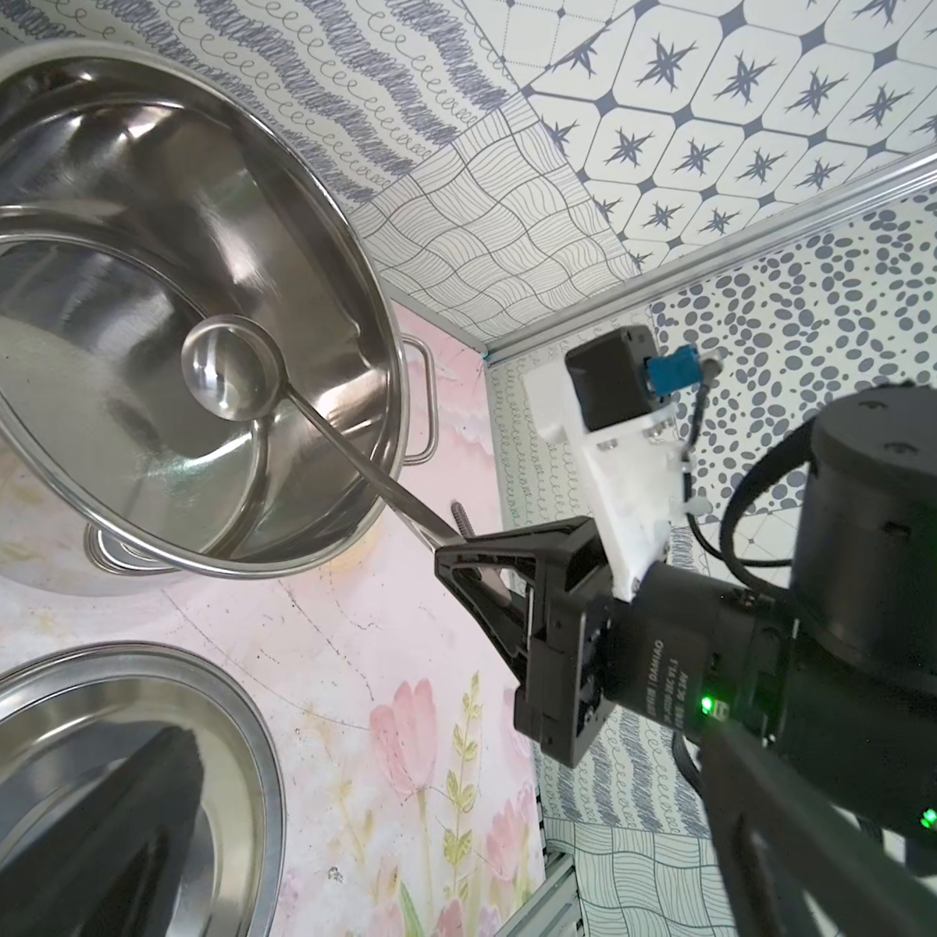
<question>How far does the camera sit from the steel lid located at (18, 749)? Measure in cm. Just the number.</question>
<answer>28.9</answer>
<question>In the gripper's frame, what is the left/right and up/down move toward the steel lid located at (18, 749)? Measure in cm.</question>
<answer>23.7 to the left / 17.8 down</answer>
